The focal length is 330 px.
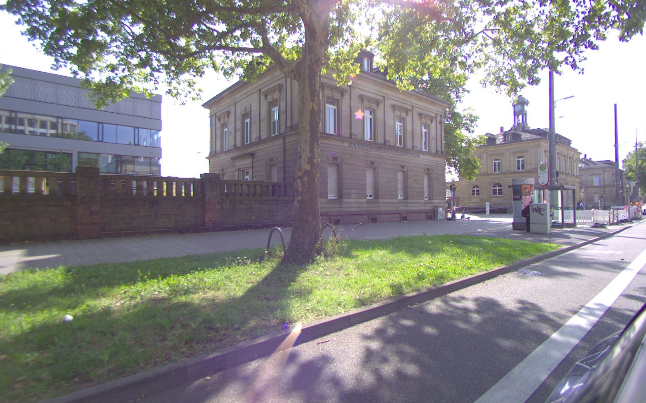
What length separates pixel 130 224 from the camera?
13166mm

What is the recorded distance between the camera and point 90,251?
9.17 m

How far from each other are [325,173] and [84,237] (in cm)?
1208

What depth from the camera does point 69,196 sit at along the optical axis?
1195 cm

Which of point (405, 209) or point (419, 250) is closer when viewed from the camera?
point (419, 250)

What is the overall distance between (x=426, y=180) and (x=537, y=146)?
3053 centimetres

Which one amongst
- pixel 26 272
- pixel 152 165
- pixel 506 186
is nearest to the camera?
pixel 26 272

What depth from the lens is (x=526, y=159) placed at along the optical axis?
176 ft

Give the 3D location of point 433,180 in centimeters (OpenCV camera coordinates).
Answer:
(940, -137, 2742)

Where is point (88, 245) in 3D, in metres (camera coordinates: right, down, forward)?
(-7.07, 1.43, 10.25)

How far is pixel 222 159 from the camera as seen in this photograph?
26240mm

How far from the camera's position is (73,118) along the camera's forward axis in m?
39.9

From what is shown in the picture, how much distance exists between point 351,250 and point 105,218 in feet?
31.9

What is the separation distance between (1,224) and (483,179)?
5582cm

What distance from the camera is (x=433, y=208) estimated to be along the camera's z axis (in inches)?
1065

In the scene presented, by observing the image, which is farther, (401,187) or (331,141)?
(401,187)

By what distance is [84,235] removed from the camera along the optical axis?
12.1 metres

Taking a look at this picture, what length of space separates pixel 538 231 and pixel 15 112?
4944 centimetres

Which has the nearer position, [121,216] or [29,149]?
[121,216]

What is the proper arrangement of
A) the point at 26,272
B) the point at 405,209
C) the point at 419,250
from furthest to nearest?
1. the point at 405,209
2. the point at 419,250
3. the point at 26,272

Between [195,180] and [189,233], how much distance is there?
229cm

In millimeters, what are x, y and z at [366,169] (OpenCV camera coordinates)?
(3152, -1830, 22081)

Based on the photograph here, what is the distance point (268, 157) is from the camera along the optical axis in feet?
69.1
